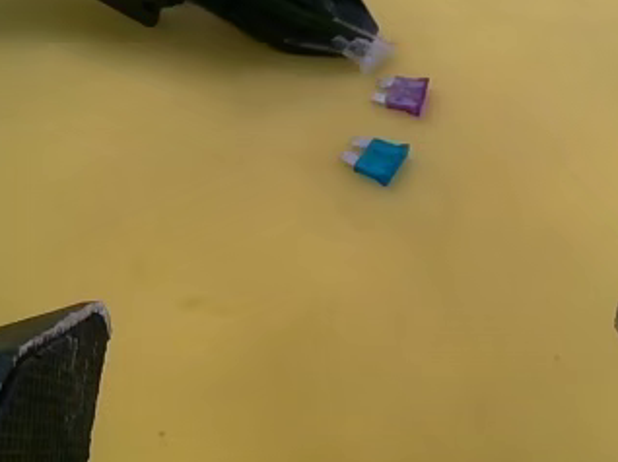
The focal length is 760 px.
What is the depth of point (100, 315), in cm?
10.3
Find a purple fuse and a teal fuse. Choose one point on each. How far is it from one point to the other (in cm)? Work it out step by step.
Purple fuse: at (405, 94), depth ≈ 26.5 cm
Teal fuse: at (376, 156), depth ≈ 24.1 cm
Gap in the image plane ≈ 2.8 cm
Depth gap = 26.5 − 24.1 = 2.4 cm
Distance = √(gap in the image plane² + depth gap²) = √(2.8² + 2.4²) = 3.7 cm
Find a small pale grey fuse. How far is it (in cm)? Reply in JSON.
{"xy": [370, 49], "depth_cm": 27.6}
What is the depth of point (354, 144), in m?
0.250
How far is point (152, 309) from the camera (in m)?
0.202
